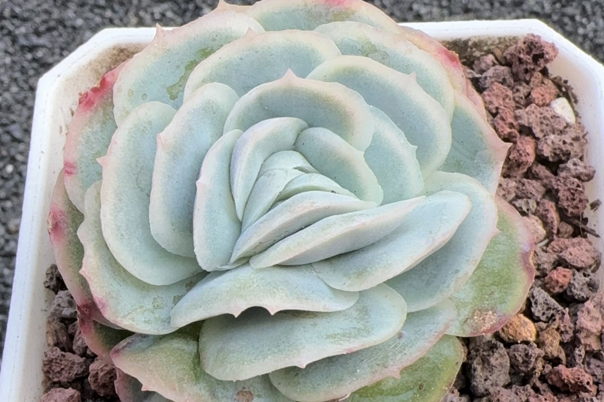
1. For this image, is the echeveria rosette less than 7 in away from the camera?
Yep
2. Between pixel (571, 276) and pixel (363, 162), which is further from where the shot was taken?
Comparing pixel (363, 162) with pixel (571, 276), the object at greater depth is pixel (571, 276).
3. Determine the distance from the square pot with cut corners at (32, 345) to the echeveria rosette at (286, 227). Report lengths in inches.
The distance from the square pot with cut corners at (32, 345) to the echeveria rosette at (286, 227) is 1.7 in.
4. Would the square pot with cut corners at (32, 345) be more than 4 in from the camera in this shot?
Yep
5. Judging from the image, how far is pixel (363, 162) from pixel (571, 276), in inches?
A string stretched from pixel (363, 162) to pixel (571, 276) would measure 1.5 in.
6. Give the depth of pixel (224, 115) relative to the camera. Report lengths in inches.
Relative to the camera, pixel (224, 115) sits at a depth of 4.9 in.
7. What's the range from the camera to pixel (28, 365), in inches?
Looking through the camera, pixel (28, 365) is about 5.6 in away.
